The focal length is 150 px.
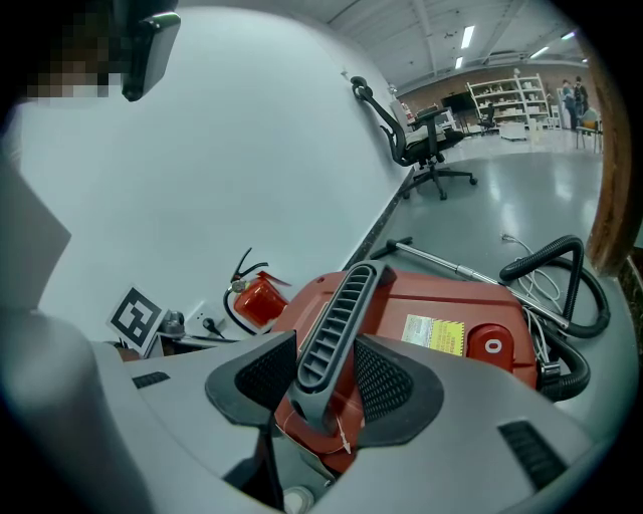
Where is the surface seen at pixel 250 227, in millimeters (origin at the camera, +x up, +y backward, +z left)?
(104, -485, 251)

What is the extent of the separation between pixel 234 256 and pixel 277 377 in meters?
0.46

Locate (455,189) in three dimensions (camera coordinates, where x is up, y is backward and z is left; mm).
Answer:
(566, -951, -1083)

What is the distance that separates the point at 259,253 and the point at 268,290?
0.16m

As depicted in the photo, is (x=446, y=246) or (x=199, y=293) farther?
(x=446, y=246)

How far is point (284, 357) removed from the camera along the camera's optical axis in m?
0.09

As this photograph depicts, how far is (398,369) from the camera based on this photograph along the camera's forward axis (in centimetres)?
5.8

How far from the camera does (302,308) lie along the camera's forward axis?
0.563ft

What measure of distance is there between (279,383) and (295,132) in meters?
0.84

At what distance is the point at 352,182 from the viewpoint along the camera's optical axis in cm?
83.6

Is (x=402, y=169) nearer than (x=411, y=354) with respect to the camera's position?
No

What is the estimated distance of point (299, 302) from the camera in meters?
0.18

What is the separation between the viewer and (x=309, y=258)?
65.2cm

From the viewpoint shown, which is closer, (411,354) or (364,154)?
(411,354)

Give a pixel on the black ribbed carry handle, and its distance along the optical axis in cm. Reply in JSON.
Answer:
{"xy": [347, 302], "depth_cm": 11.1}

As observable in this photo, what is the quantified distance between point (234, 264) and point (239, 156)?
0.38 metres

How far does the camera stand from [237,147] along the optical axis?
1.399 feet

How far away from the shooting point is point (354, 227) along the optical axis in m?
0.85
